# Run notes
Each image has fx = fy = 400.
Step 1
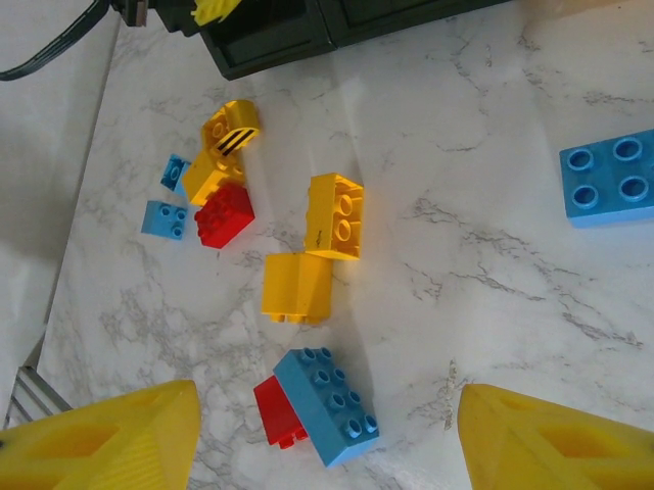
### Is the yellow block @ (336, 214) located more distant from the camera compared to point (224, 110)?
no

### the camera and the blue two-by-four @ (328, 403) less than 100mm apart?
no

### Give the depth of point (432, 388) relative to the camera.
That's 211mm.

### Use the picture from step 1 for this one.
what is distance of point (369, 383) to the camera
Estimated at 235mm.

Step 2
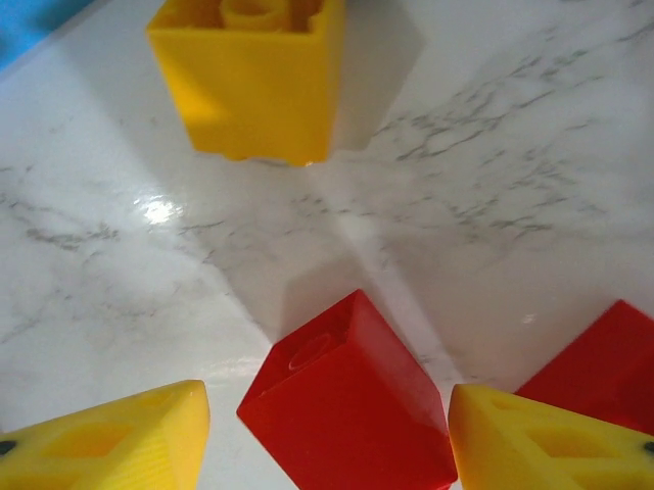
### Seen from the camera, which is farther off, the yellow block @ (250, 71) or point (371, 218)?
Point (371, 218) is the farther one.

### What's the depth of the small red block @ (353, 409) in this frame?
Around 87mm.

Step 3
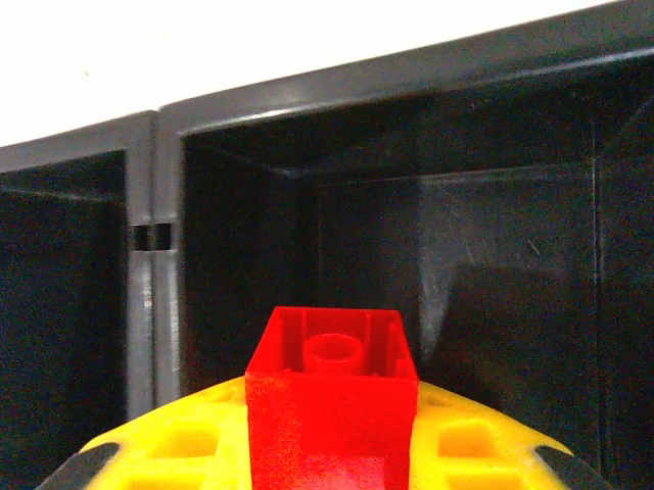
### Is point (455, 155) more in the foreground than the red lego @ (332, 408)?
no

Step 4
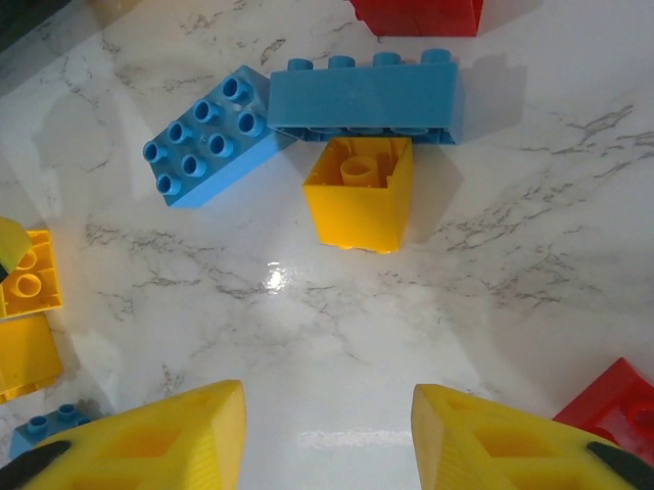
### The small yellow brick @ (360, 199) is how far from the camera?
Close to 133mm.

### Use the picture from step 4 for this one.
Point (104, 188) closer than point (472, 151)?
no

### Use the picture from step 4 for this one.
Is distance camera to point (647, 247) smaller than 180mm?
yes

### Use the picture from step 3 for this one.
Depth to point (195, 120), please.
That's 99mm.

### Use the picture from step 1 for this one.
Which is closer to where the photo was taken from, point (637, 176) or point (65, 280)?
Going with point (637, 176).

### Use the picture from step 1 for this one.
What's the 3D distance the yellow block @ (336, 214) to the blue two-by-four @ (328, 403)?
I'd say 109mm.

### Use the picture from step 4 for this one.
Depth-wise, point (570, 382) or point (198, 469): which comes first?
Point (198, 469) is nearer.

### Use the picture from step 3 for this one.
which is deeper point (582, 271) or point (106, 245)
That's point (106, 245).

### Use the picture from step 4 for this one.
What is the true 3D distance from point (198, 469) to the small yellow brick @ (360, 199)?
~92mm

